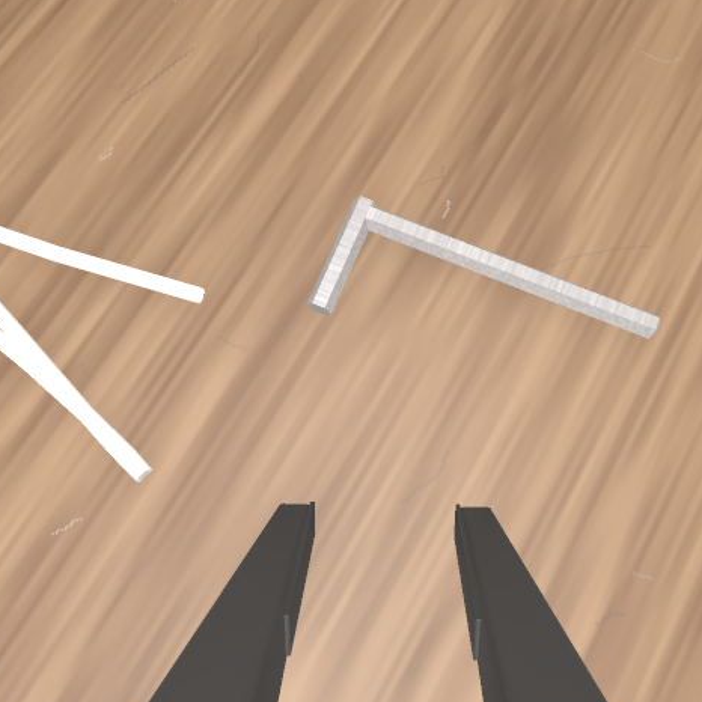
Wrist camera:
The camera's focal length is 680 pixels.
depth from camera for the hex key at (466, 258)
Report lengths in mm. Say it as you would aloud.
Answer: One hundred forty-three millimetres.
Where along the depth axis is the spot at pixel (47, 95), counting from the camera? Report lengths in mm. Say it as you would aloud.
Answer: One hundred sixty millimetres.
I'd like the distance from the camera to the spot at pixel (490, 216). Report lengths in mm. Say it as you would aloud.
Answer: One hundred fifty-one millimetres.
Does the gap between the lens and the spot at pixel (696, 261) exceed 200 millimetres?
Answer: No.
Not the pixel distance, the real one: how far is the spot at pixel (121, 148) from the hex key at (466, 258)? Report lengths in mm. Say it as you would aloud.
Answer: Eighty-one millimetres.
